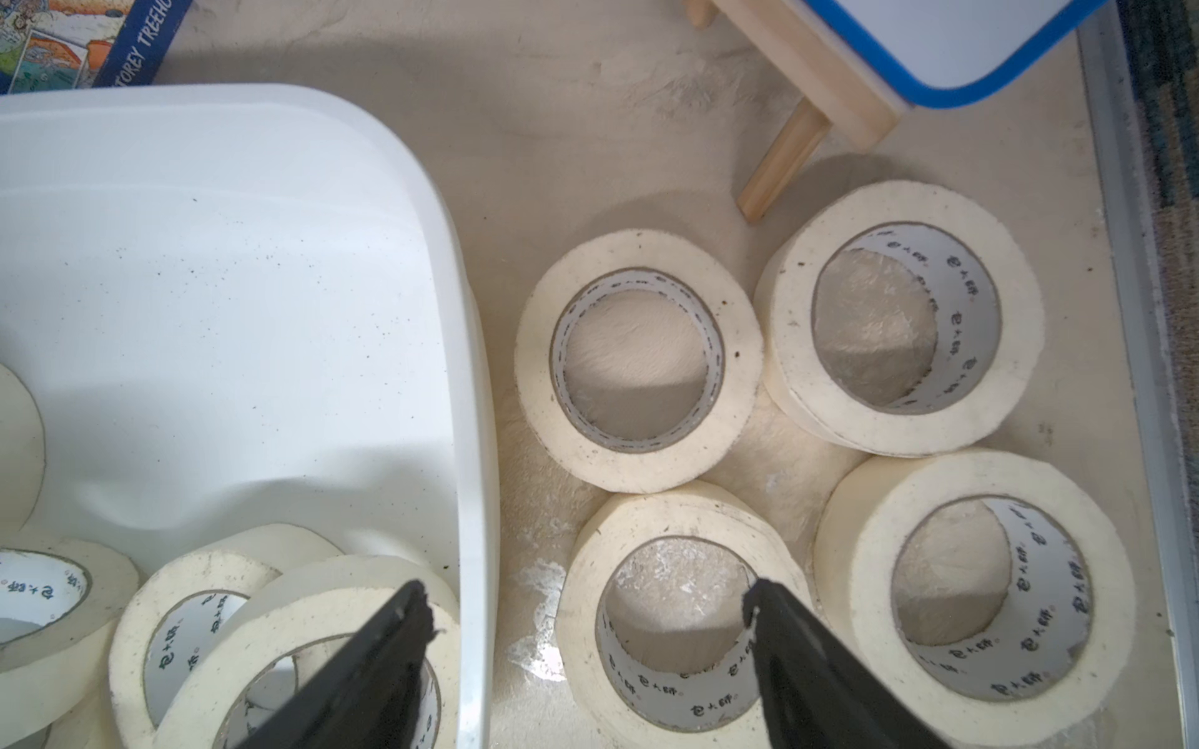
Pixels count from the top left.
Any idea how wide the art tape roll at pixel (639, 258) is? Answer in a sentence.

The width of the art tape roll at pixel (639, 258) is 11.4 centimetres.

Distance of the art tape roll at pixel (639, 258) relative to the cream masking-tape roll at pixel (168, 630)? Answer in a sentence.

The Euclidean distance from the cream masking-tape roll at pixel (168, 630) to the art tape roll at pixel (639, 258) measures 29.4 centimetres.

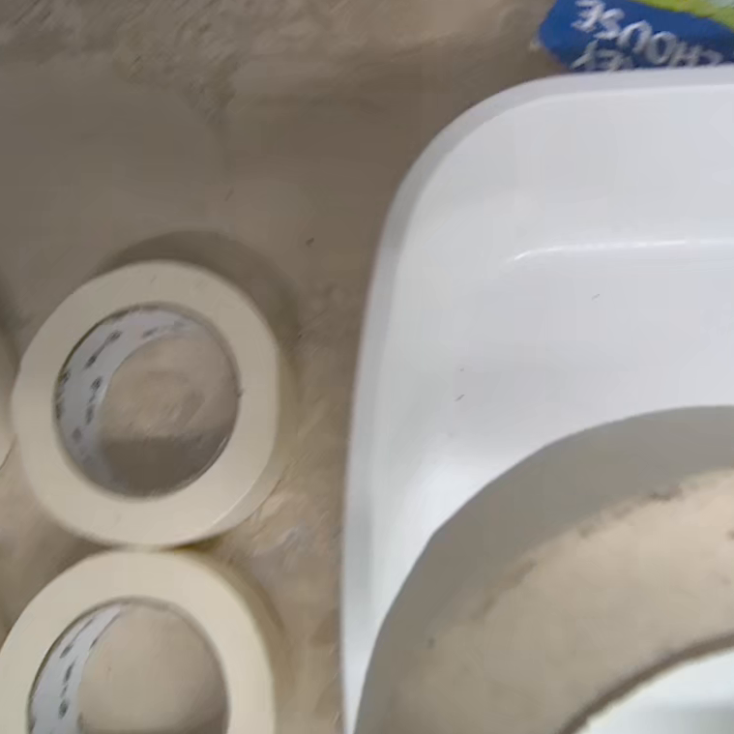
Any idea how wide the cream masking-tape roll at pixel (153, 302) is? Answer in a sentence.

The width of the cream masking-tape roll at pixel (153, 302) is 11.6 centimetres.

